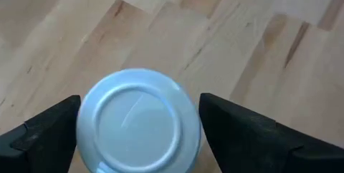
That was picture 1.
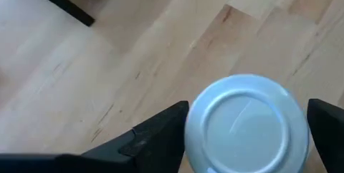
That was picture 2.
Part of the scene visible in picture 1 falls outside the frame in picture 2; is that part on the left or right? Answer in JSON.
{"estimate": "right"}
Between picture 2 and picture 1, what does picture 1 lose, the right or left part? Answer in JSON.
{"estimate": "left"}
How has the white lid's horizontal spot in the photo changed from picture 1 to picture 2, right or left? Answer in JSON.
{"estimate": "right"}
